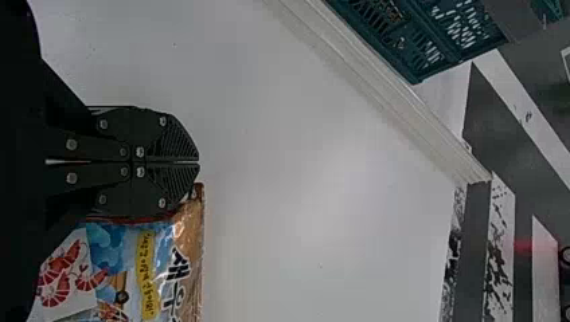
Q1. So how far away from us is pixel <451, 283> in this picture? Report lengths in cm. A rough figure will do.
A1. 167 cm

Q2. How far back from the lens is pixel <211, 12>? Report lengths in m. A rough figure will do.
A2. 0.26 m

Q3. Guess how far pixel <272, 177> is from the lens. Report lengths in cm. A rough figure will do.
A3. 26 cm

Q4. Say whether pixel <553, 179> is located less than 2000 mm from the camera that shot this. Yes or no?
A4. No

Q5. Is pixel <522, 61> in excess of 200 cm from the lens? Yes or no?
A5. Yes

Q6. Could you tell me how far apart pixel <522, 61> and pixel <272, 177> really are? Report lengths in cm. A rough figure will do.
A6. 408 cm

